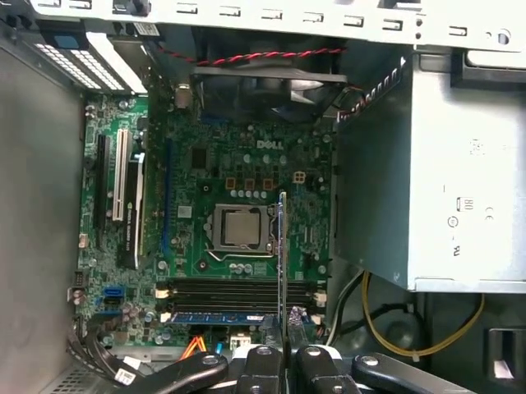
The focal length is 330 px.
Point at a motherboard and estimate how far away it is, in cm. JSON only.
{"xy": [183, 186], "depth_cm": 32.0}
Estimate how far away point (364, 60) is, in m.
0.22
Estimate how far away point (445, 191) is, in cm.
18.9
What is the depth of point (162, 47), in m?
0.20
